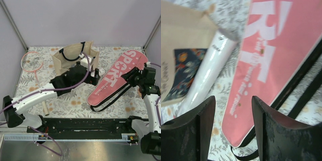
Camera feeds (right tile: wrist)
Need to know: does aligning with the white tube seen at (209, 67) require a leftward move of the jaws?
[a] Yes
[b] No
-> [a] Yes
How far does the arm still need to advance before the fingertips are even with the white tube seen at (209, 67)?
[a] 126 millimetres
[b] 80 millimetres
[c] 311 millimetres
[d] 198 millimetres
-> [d] 198 millimetres
